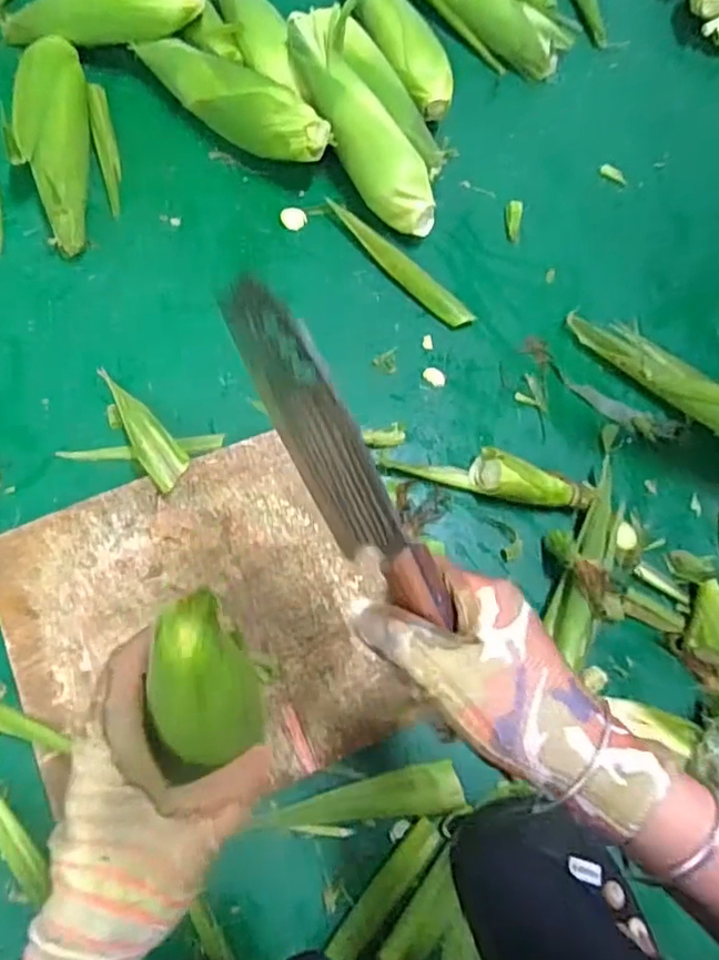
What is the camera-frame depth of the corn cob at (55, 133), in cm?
65.6
